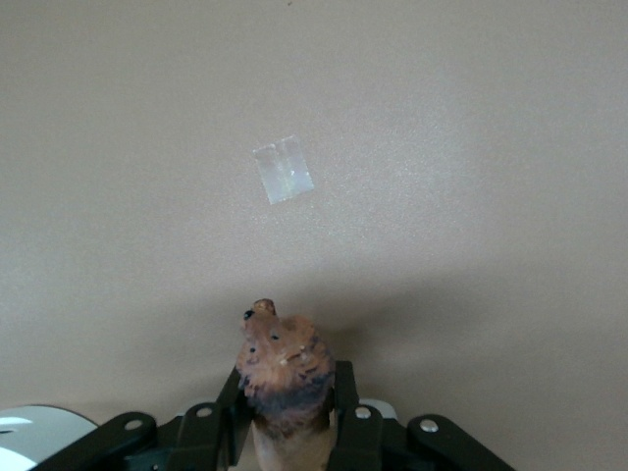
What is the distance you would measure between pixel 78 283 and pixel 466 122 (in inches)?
8.42

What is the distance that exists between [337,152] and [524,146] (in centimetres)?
9.3

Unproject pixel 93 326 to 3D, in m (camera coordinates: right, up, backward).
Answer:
(-0.115, -0.045, -0.195)

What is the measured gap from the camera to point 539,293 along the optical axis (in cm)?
18.5

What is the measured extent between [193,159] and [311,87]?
2.76 inches

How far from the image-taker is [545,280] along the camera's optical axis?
185mm

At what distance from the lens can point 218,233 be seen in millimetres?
193

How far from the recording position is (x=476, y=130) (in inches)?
7.40

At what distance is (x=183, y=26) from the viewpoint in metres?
0.196

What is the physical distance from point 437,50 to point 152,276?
0.184 metres

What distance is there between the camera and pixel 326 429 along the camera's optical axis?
13.5 centimetres

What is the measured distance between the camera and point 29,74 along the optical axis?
19.9 cm

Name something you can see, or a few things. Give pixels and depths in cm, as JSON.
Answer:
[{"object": "lion statue", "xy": [282, 361], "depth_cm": 11.7}]

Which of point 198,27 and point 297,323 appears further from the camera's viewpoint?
point 198,27

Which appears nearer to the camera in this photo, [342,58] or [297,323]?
[297,323]

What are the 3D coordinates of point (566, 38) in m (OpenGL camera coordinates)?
(0.124, 0.100, -0.187)

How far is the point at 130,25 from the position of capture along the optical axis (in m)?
0.197

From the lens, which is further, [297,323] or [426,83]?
[426,83]
